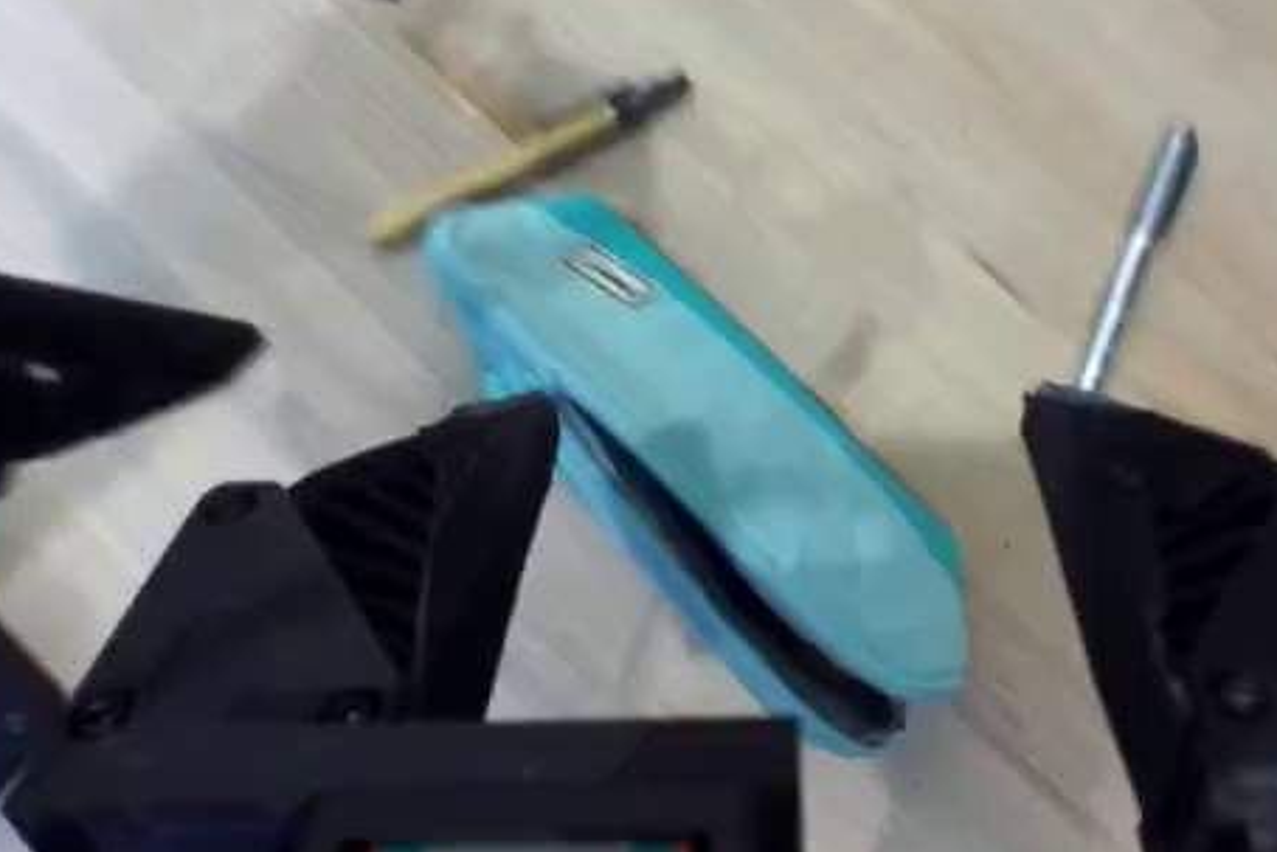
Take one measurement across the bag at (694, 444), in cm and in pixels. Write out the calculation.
Real span ≈ 23.1 cm
Opposite edges: (470, 205), (930, 696)
Span in pixels = √((930 − 470)² + (696 − 205)²) = 673 px
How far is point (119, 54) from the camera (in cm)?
44.1
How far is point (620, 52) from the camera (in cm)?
42.6
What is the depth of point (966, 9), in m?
0.417
